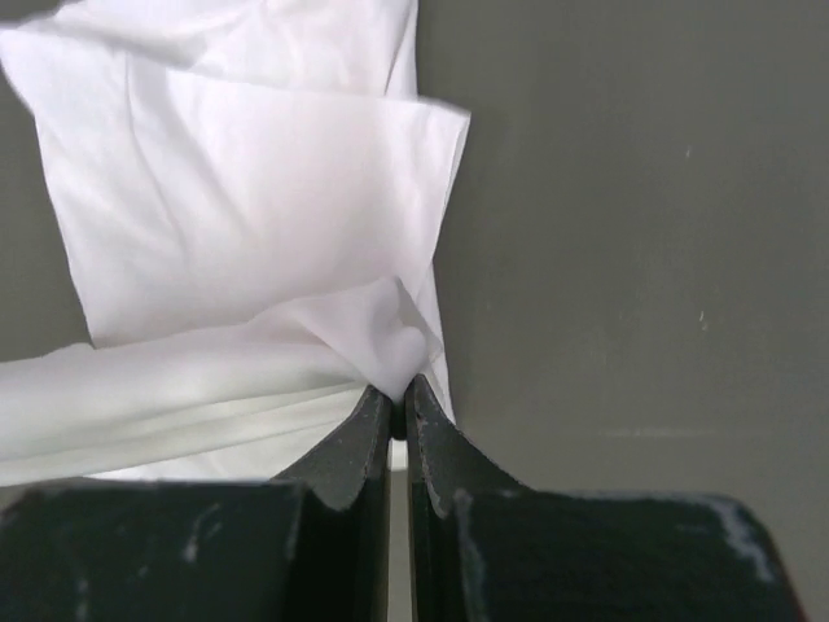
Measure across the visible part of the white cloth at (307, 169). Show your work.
Actual size ≈ 21.9 cm
Edges: (47, 180), (457, 163)
Size in pixels = √((457 − 47)² + (180 − 163)²) = 410 px
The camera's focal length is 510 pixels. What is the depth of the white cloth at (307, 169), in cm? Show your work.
Distance = focal length × actual size / size in pixels = 510 × 21.9 / 410 = 27.2 cm
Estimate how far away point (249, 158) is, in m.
0.259
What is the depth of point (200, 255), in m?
0.265
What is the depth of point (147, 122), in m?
0.264
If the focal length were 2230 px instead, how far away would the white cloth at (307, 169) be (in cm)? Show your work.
Distance = focal length × actual size / size in pixels = 2230 × 21.9 / 410 = 119.1 cm
